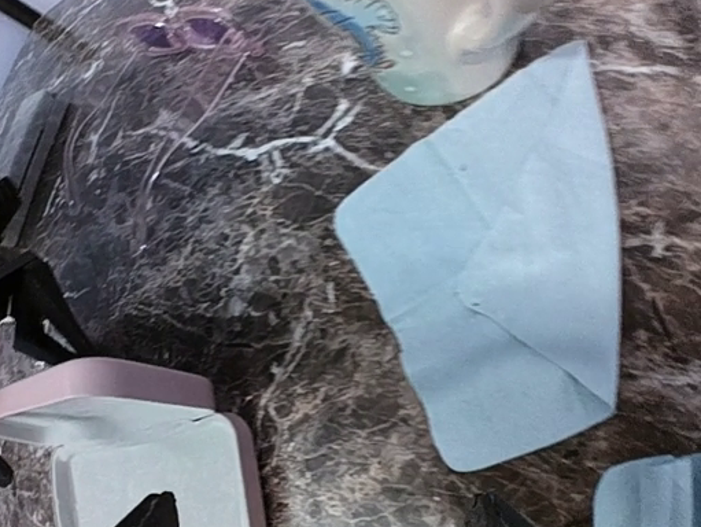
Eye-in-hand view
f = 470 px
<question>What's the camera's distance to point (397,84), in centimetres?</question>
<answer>approximately 19 centimetres</answer>
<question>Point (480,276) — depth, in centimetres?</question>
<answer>approximately 17 centimetres</answer>
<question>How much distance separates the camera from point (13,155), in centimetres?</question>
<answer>approximately 36 centimetres</answer>
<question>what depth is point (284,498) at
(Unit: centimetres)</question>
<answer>approximately 18 centimetres</answer>
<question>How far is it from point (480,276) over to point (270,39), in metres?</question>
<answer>approximately 0.20 metres</answer>
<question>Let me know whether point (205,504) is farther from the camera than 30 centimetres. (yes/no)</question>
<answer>no</answer>
